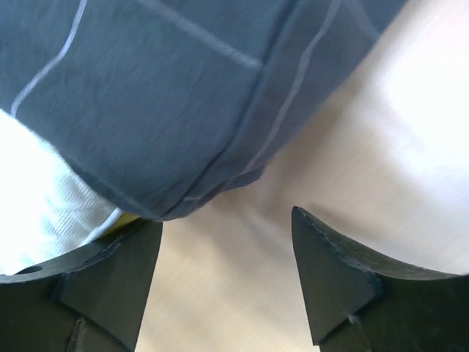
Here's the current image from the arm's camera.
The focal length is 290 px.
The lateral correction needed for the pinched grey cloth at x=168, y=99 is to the left.
